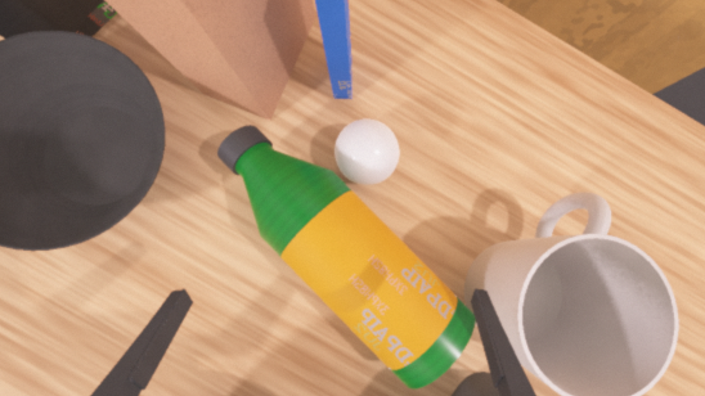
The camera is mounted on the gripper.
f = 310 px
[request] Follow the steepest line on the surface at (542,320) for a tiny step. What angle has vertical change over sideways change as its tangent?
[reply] 0°.
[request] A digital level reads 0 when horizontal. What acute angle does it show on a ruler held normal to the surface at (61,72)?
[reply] 41°.
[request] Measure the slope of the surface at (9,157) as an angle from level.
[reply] 47°.
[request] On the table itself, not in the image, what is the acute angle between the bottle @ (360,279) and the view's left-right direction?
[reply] 46°.
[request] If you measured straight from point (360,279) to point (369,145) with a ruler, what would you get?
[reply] 79 mm.
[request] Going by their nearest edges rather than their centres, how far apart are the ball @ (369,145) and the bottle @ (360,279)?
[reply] 5 mm.
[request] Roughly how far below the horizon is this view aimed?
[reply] 81°.
